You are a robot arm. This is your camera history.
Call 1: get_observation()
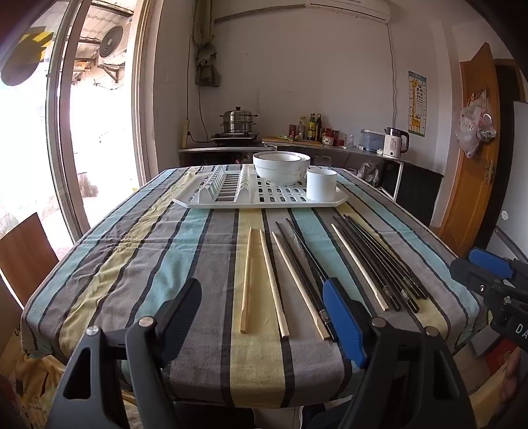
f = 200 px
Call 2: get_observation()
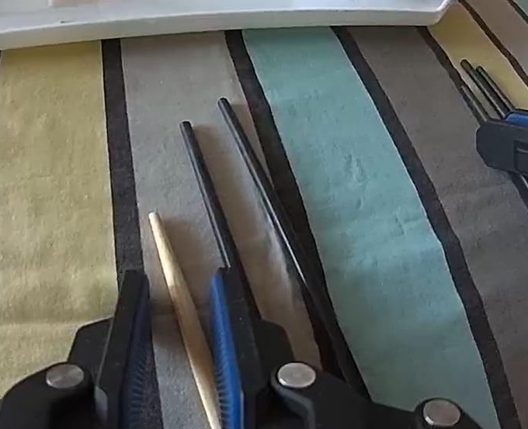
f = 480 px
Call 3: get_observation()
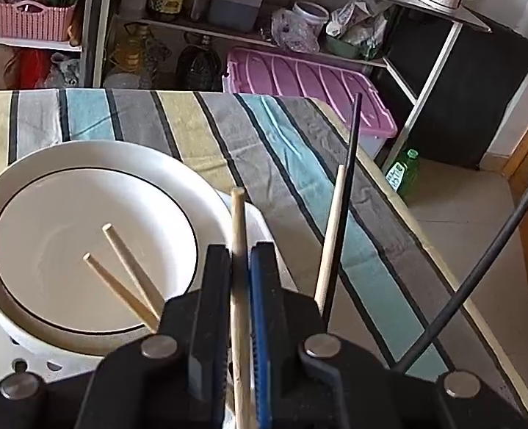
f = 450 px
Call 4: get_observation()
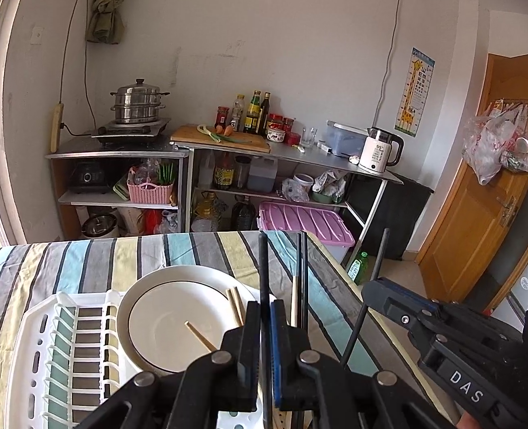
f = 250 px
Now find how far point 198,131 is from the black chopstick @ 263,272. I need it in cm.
That's roughly 114.0cm.
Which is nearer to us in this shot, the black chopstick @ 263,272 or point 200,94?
The black chopstick @ 263,272 is in front.
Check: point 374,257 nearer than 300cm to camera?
yep
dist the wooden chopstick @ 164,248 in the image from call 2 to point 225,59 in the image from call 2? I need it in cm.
~8.9cm
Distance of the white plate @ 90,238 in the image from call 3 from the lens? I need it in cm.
Approximately 26.3cm.
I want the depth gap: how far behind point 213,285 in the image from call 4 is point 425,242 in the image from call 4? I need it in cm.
Point 425,242 in the image from call 4 is 153.6cm farther back.
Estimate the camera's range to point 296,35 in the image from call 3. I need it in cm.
Its depth is about 138.3cm.
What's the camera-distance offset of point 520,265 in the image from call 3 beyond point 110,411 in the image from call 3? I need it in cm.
Approximately 153.0cm.
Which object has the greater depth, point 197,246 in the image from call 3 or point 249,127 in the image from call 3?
Farther: point 249,127 in the image from call 3
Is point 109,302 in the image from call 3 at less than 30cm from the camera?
yep
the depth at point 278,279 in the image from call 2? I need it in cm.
I'd say 13.6cm.
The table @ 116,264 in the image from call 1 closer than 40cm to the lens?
yep
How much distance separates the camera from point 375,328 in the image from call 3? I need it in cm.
Looks like 34.7cm.
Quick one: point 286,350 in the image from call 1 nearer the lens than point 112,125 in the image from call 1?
yep
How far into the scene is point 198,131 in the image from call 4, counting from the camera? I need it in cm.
That's 114.0cm.
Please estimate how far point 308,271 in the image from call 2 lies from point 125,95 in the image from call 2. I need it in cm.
roughly 9.1cm
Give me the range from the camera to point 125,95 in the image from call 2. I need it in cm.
16.5cm or so.
